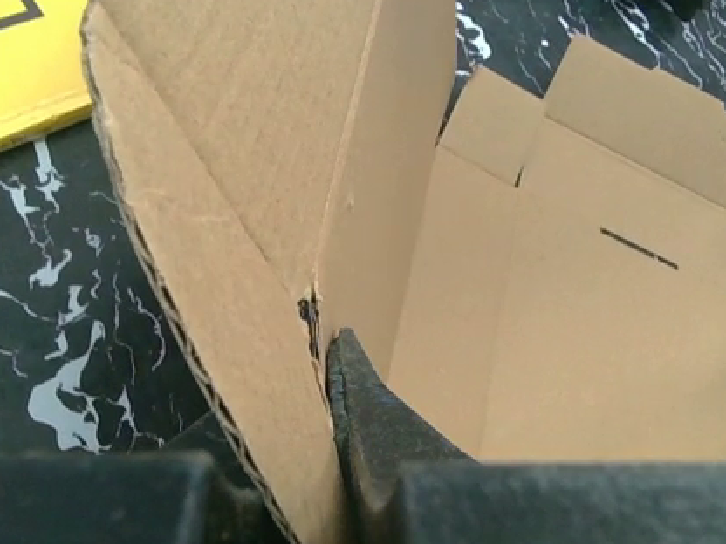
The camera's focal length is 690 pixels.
Is the point at (571,39) out past 23 cm from the camera? Yes or no? -> Yes.
Which of the point at (367,436) or the point at (643,61) is the shorter distance from the camera? -> It looks like the point at (367,436) is nearer.
The point at (719,70) nearer to the lens than the point at (552,86)? Yes or no? -> No.
If I'm looking through this camera, how far away is the point at (150,311)? -> Roughly 31.3 cm.
Let me check the distance from the point at (138,13) to the point at (150,311). -> About 25.1 cm.
If I'm looking through this camera, how far away is the point at (138,13)? -> Its depth is about 7.7 cm.
